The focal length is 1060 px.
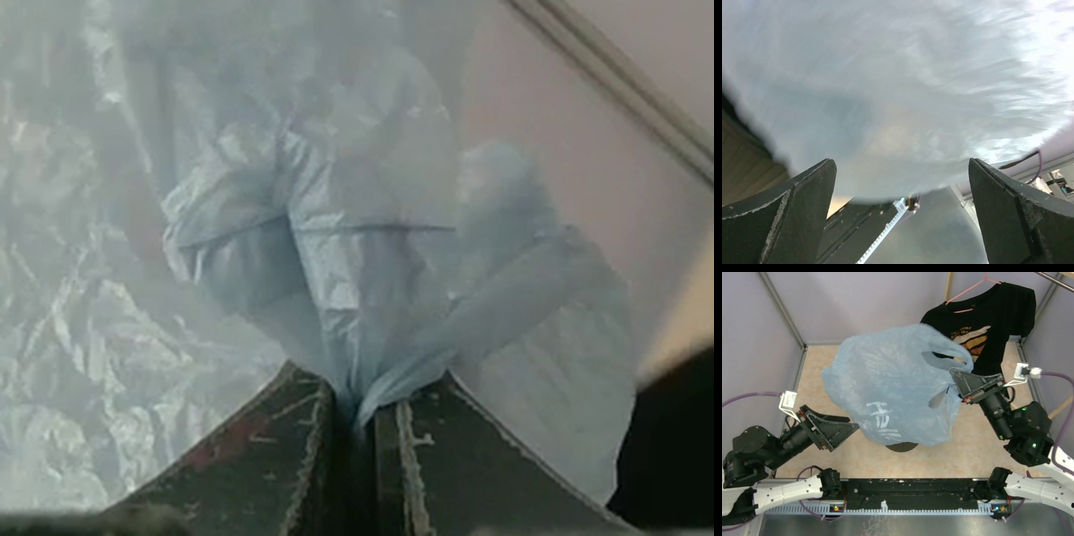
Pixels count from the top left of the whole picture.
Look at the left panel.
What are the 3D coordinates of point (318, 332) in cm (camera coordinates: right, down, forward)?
(-0.4, 0.7, 11.3)

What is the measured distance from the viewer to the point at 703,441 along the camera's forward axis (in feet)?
1.415

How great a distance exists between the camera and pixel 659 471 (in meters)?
0.439

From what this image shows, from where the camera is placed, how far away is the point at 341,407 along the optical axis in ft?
0.347

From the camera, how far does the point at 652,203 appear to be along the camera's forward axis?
41.06 inches

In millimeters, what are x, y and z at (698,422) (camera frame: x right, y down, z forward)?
(139, 62, 429)

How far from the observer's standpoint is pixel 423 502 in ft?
0.260

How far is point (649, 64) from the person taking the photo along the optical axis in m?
0.992

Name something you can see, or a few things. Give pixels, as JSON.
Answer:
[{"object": "bag", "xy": [367, 249]}]

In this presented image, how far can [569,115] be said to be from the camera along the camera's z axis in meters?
1.014

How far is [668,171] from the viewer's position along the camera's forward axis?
3.459ft
